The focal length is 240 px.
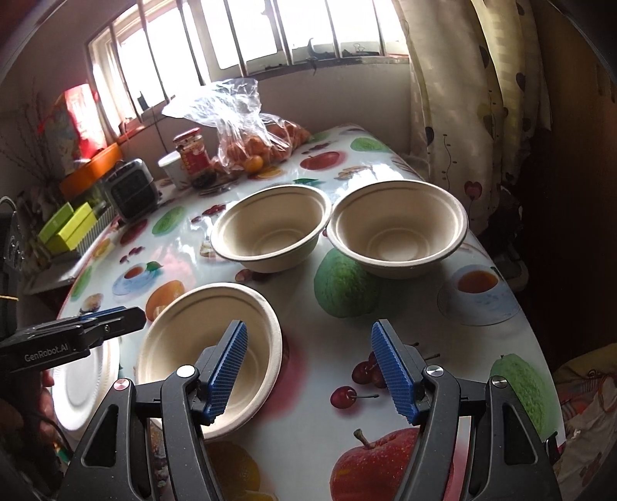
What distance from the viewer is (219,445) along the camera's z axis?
13.4 centimetres

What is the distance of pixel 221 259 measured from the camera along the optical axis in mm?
289

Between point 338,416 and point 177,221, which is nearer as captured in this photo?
point 338,416

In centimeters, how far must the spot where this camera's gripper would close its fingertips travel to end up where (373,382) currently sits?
7.5

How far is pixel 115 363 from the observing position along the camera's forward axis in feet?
0.604

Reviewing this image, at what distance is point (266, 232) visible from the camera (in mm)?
295

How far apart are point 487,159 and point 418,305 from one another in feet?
1.299

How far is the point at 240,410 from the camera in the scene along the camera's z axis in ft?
0.495

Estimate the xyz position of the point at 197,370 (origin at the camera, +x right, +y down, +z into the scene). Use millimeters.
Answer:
(-38, 37, 69)

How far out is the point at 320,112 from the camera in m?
0.600

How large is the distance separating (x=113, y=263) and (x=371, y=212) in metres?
0.476

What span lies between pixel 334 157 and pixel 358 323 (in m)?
0.360

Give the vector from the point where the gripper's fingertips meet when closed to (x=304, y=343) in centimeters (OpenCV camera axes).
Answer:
(-0.4, 3.1, 6.2)

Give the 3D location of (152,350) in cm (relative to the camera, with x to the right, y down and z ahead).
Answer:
(-13.5, 7.7, 16.4)

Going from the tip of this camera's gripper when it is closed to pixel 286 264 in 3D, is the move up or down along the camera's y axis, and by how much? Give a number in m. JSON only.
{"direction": "up", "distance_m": 0.035}

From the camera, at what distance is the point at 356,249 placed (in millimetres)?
232

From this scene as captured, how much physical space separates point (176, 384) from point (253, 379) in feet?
0.416

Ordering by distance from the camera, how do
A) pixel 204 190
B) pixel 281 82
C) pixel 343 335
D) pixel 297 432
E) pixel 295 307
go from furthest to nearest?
pixel 281 82
pixel 204 190
pixel 295 307
pixel 343 335
pixel 297 432

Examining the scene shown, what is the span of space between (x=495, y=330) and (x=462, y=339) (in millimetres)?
35

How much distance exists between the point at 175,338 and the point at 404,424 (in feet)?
0.659

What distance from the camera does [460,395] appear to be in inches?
2.05

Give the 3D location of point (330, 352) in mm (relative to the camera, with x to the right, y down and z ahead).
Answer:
(18, 73, 180)

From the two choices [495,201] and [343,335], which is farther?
[495,201]

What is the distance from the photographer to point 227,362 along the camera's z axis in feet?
0.264

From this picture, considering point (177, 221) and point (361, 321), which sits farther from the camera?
point (177, 221)

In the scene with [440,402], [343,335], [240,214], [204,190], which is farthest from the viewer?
[204,190]

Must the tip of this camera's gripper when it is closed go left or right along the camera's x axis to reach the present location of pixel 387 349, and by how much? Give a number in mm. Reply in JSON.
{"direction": "right", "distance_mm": 30}
